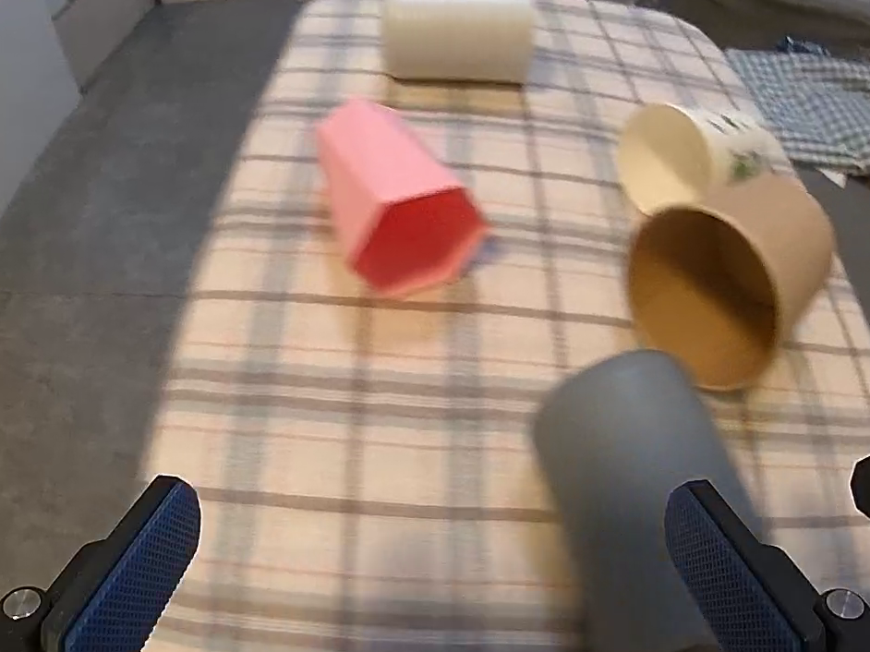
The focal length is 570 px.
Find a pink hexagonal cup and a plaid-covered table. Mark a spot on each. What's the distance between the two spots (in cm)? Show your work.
Pink hexagonal cup: at (395, 208), depth ≈ 23.3 cm
Plaid-covered table: at (360, 428), depth ≈ 23.9 cm
Offset across the image ≈ 9.4 cm
Depth offset = 23.9 - 23.3 = 0.6 cm
Straight-line distance = √(offset across the image² + depth offset²) = √(9.4² + 0.6²) = 9.4 cm
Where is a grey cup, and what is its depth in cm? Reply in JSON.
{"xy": [637, 502], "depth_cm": 16.4}
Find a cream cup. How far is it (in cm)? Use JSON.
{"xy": [458, 40], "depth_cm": 34.4}
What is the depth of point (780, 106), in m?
0.732
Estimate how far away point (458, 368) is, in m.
0.257
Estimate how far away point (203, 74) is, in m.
1.298
